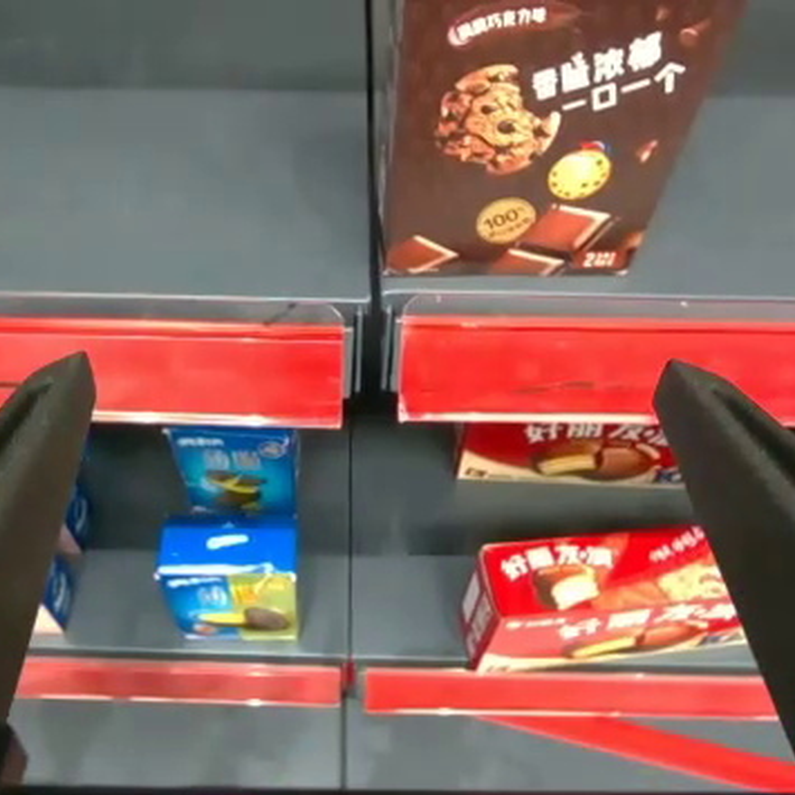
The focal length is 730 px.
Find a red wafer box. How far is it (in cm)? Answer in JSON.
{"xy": [592, 596], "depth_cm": 49.3}
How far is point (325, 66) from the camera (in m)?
0.352
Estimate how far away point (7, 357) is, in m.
0.266
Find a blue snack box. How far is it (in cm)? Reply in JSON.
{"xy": [229, 556], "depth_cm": 50.0}
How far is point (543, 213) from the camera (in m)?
0.237
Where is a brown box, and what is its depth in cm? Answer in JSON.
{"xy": [538, 108], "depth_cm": 20.6}
